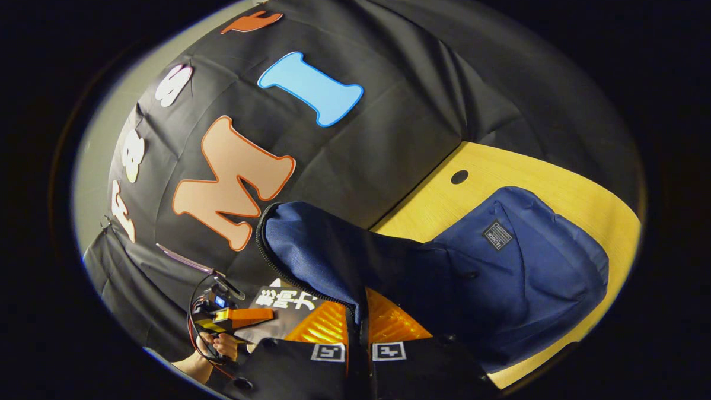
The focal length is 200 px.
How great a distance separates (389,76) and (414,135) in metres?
0.224

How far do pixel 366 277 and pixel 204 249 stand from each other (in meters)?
0.706

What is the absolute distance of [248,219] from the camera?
529 mm

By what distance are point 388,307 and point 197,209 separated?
2.209 ft

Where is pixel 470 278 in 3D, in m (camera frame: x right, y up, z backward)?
(0.172, -0.129, -0.222)

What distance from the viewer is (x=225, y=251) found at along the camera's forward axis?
549 millimetres

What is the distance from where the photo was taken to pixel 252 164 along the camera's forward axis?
48.6 cm

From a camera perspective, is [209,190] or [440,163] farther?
[440,163]

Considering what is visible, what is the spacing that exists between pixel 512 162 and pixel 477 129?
240mm

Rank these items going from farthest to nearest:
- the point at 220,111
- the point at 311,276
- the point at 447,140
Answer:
the point at 447,140 → the point at 220,111 → the point at 311,276

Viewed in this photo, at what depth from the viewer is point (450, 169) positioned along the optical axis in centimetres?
56.5

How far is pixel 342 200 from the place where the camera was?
56.1cm

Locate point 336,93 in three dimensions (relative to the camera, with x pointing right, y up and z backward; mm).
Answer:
(-54, 344, -459)

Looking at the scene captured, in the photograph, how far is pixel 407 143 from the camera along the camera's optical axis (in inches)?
21.00

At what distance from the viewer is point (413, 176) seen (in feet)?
1.916

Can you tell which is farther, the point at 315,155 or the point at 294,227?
the point at 315,155

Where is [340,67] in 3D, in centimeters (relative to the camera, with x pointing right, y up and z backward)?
(-4.8, 45.5, -43.8)

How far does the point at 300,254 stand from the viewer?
0.356 feet

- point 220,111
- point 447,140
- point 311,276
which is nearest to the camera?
point 311,276

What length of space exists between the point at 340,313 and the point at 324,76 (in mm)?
606

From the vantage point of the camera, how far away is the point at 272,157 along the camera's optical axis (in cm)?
49.4

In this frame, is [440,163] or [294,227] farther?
[440,163]

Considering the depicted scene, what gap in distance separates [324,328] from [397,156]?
53.5cm
